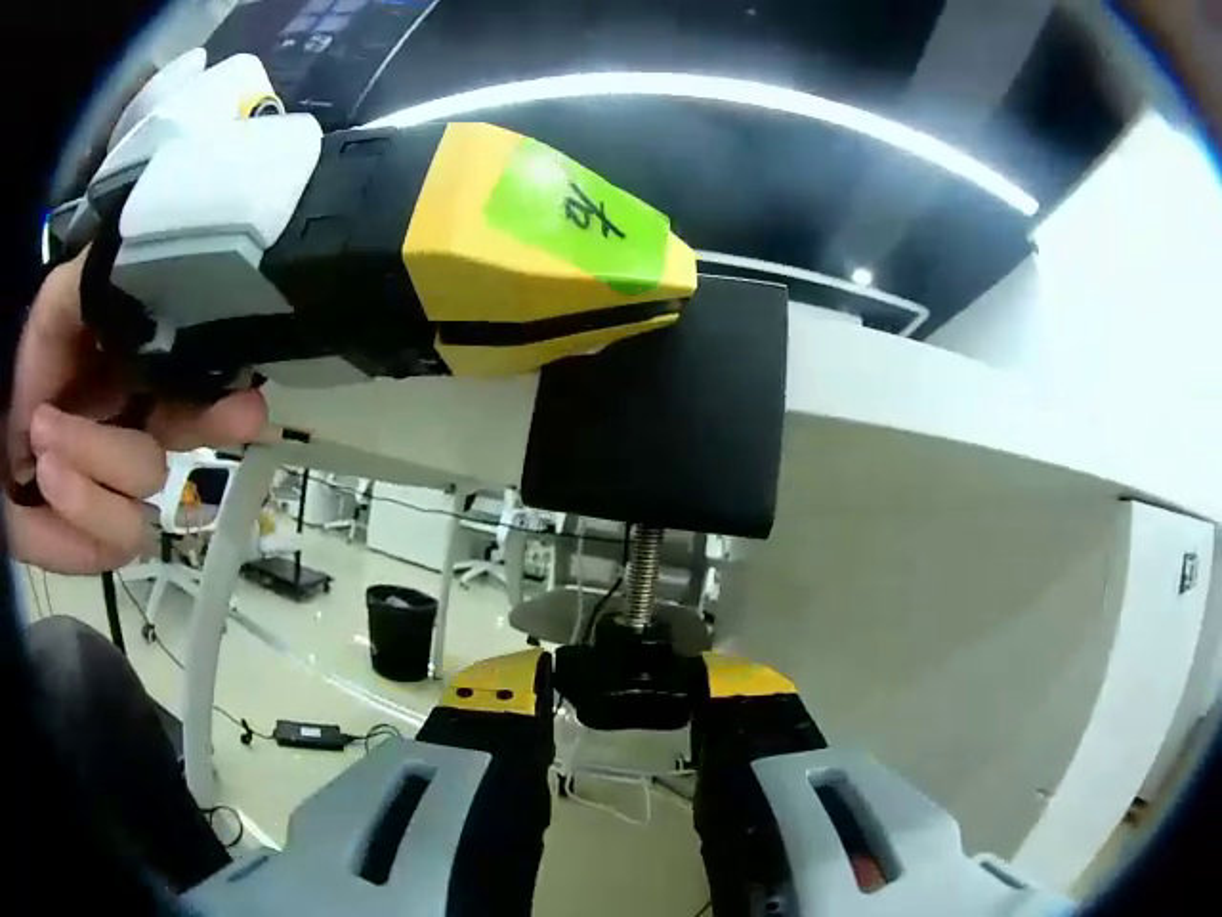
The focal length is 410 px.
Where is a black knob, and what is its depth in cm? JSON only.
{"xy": [627, 679], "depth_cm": 8.6}
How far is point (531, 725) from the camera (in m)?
0.07
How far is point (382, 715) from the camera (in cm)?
78.4
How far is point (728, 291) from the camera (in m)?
0.08
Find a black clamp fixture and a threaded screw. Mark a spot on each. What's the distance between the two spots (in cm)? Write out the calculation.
Black clamp fixture: pixel (659, 409), depth ≈ 7.6 cm
Threaded screw: pixel (640, 570), depth ≈ 9.5 cm
Gap in the image plane ≈ 3.6 cm
Depth gap = 9.5 − 7.6 = 1.9 cm
Straight-line distance = √(gap in the image plane² + depth gap²) = √(3.6² + 1.9²) = 4.1 cm
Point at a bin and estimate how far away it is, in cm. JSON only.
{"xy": [405, 631], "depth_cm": 102.2}
